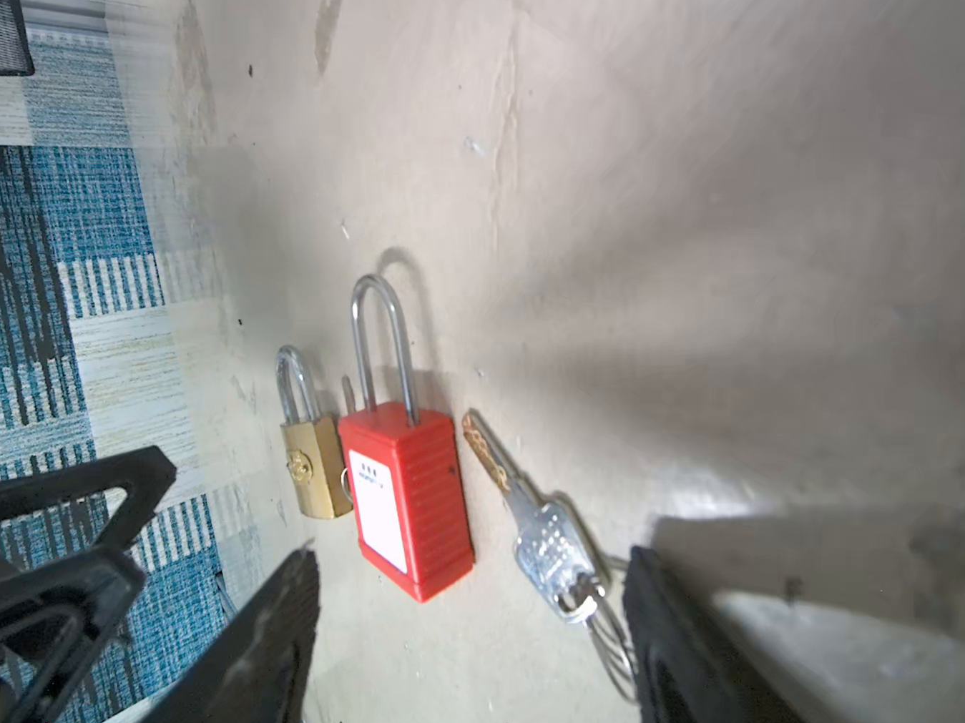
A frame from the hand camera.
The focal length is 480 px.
Getting the key to the red padlock at pixel (395, 440) means moving it which way on screen, right or left?
A: right B: left
B
Which way, left or right, should the key be dragged across the image to reach the white label?
A: left B: right
A
To reach the key, which way would the brass padlock at pixel (310, 436) need to slide across the image, right or left?
A: left B: right
B
With the red padlock at pixel (395, 440) as the reference, is the key down or up on screen?
A: down B: up
A
To end up at the brass padlock at pixel (310, 436), does the red padlock at pixel (395, 440) have to move farther from the camera or closer to it?
A: farther B: closer
A
In comparison to the key, how is the brass padlock at pixel (310, 436) placed relative to the camera: closer or farther?
A: closer B: farther
B
